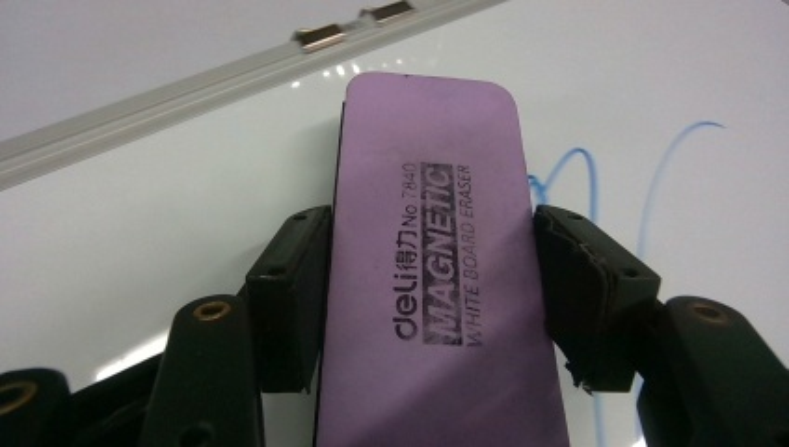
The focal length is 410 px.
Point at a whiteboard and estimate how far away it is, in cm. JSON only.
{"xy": [644, 82], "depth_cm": 17.0}
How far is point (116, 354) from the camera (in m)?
0.108
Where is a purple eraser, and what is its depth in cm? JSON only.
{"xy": [440, 377], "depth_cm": 7.7}
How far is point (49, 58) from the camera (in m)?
0.160
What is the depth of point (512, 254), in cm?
8.9
